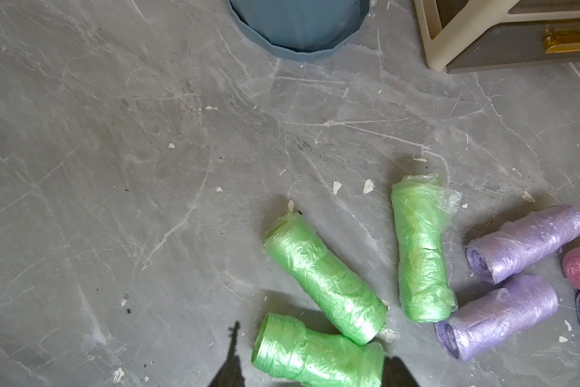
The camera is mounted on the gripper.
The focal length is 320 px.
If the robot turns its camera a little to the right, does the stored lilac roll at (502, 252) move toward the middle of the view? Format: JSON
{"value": "yes"}
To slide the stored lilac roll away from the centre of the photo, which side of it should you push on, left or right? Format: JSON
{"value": "left"}
